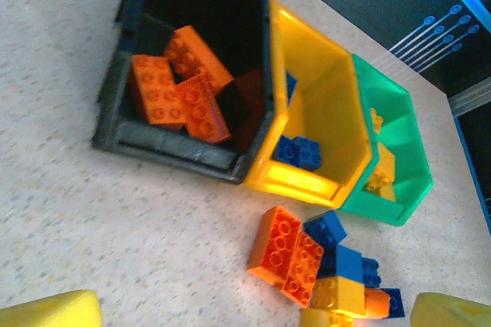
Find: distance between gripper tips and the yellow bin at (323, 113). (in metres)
about 0.315 m
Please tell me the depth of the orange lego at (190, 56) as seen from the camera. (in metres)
about 0.281 m
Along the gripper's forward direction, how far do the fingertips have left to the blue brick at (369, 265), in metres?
about 0.203 m
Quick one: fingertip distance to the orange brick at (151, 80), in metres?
about 0.221 m
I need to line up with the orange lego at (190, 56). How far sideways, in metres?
left 0.060 m
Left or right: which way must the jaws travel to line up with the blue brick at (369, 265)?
right
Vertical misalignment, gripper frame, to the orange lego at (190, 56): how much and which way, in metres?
up 0.054 m
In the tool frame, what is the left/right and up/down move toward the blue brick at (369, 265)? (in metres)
right 0.125 m, down 0.153 m
